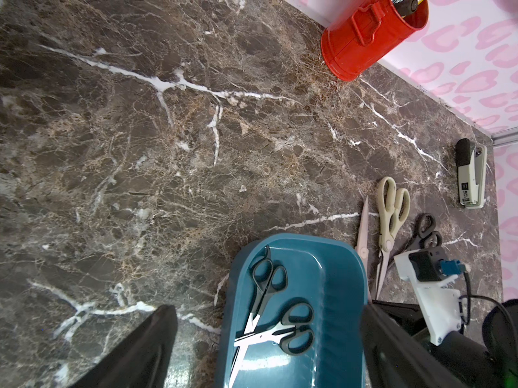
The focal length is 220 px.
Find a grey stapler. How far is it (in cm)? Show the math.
Pixel: (469, 151)
Edge pixels: (471, 141), (471, 208)
Apparent size = 208 - 141 = 67 px
Real size ≈ 14.5 cm
Distance = focal length * real size / apparent size = 220 * 14.5 / 67 = 47.6 cm
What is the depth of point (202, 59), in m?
0.27
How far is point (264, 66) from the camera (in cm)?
30.7
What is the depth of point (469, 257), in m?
0.50
